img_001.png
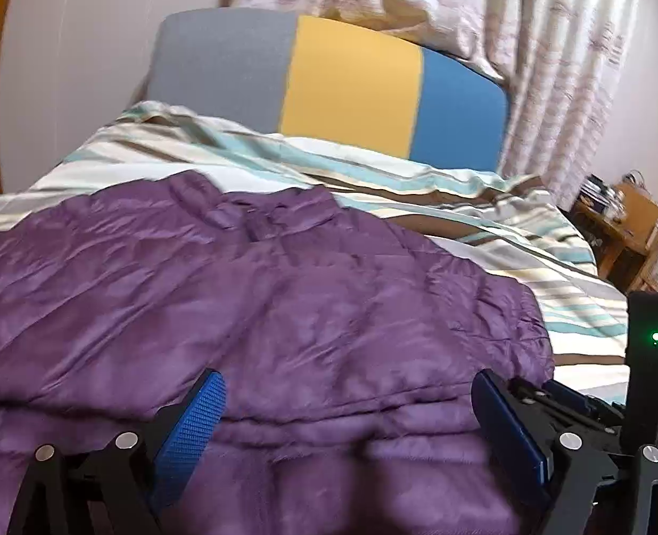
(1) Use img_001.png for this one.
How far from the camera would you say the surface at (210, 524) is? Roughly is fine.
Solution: 10 centimeters
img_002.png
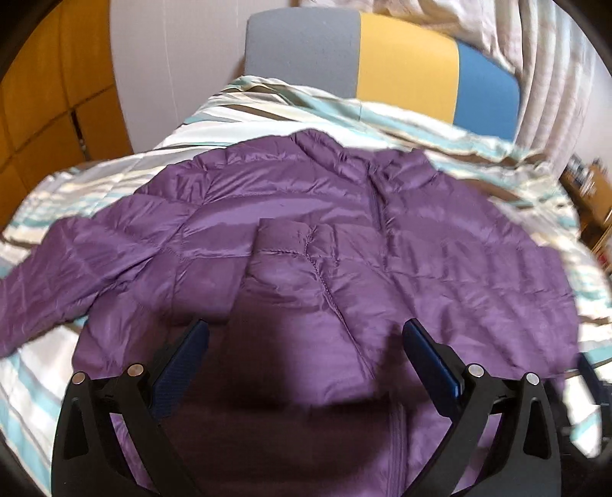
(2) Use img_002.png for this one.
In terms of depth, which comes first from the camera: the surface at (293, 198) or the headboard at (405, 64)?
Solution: the surface at (293, 198)
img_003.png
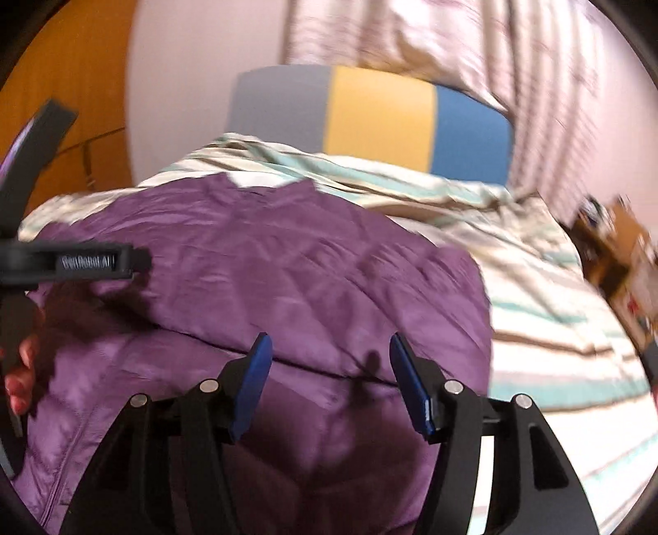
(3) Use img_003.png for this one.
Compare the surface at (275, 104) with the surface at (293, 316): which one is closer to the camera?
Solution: the surface at (293, 316)
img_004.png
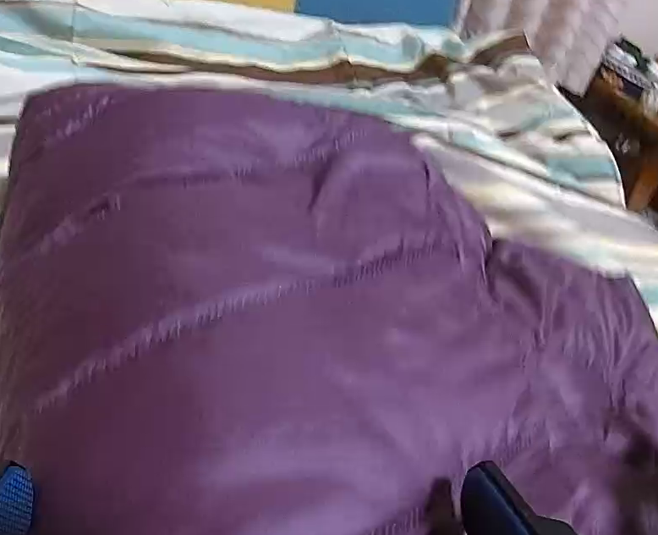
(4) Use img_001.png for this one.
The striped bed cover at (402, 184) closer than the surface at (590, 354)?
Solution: no
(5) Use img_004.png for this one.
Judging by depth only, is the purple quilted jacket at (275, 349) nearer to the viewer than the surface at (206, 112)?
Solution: yes
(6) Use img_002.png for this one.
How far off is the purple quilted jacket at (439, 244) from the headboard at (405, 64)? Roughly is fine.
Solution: 76 centimeters
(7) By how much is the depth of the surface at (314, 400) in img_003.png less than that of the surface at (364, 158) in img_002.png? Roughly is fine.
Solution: 14 centimeters
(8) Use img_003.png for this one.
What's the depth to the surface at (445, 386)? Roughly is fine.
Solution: 7 centimeters
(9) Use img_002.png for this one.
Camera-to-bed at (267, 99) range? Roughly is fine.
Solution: 55 centimeters
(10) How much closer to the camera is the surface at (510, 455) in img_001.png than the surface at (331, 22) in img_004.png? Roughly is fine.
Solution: 81 centimeters
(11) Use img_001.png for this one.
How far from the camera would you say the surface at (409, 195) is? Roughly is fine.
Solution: 86 centimeters
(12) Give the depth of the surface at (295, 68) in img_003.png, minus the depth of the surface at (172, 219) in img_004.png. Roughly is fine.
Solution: 57 centimeters
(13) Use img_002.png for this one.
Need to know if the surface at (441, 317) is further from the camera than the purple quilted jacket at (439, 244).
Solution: no
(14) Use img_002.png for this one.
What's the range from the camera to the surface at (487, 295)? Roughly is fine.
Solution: 16 centimeters
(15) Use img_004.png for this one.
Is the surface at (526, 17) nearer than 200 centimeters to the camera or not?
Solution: yes
